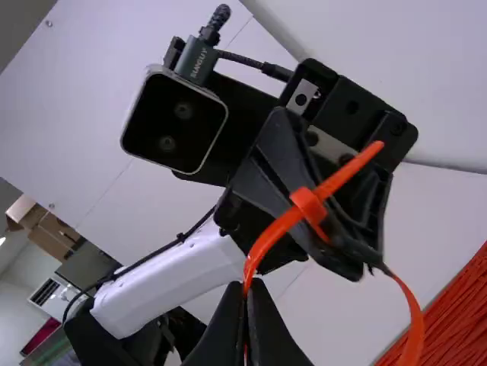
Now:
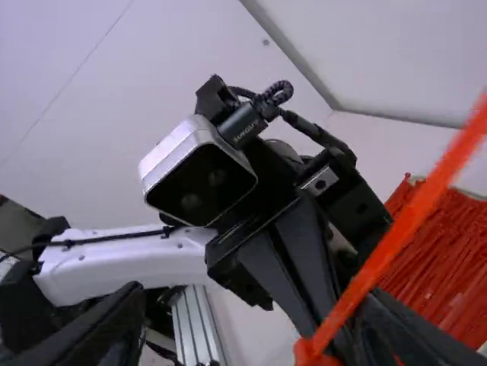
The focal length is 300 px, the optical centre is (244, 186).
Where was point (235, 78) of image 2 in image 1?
hidden
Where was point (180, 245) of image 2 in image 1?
moved
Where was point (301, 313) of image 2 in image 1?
moved
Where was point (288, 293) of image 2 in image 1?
moved
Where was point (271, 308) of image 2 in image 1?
moved
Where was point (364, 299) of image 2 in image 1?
on the gripper
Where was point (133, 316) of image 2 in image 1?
on the gripper
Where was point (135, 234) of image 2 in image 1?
moved
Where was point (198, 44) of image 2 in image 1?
hidden
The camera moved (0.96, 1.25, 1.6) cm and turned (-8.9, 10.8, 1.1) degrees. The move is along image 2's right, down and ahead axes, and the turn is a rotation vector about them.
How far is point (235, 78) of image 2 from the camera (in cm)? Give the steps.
In image 1: hidden, so can't triangulate
Depth ~ 82.5 cm
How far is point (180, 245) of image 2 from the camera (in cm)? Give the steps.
In image 1: it moved, so can't triangulate
Depth ~ 27.5 cm
